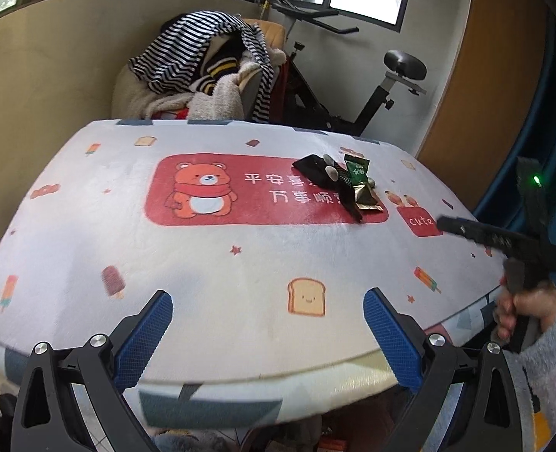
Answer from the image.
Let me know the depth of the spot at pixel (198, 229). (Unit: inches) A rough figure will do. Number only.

11

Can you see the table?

yes

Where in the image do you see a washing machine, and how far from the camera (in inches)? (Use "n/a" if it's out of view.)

n/a

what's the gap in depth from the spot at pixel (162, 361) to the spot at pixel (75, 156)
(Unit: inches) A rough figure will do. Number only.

6

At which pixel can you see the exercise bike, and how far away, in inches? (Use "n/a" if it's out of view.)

(372, 109), 37 inches

